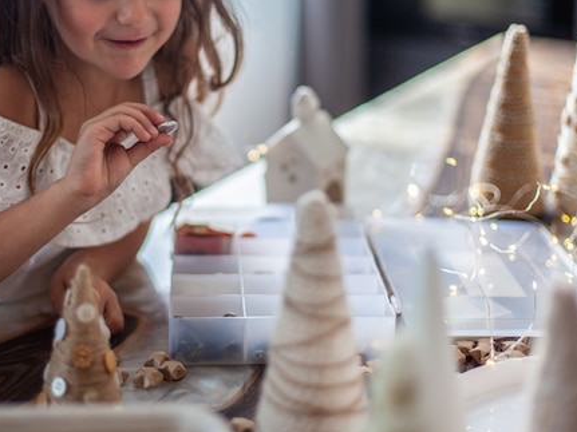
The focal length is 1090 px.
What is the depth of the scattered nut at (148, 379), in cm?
100.7
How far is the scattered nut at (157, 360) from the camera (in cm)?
104.7
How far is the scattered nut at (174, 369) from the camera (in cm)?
102.5
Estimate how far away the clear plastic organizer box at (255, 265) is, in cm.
118.7
